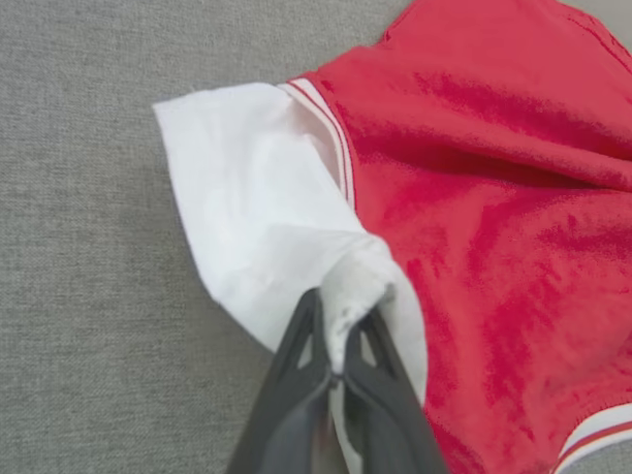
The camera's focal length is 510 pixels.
Depth check: is the spot at (x=588, y=449) in front of the spot at (x=101, y=148) from the camera's point of view? (yes/no)
no
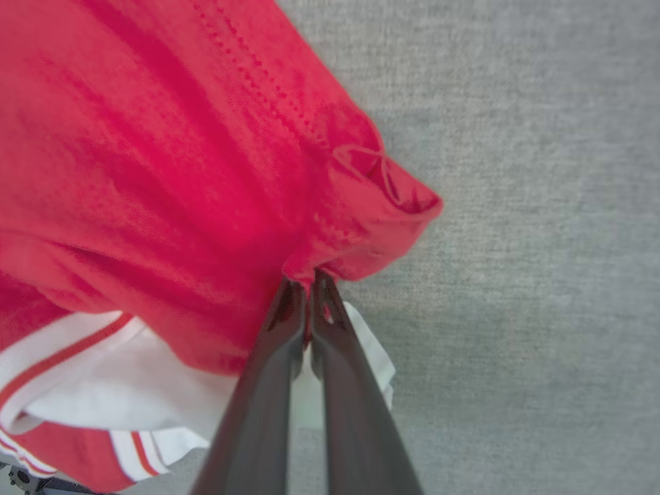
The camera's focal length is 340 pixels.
Depth check: is the spot at (x=612, y=416) in front of the spot at (x=398, y=178) from the camera's point of view? (yes/no)
no
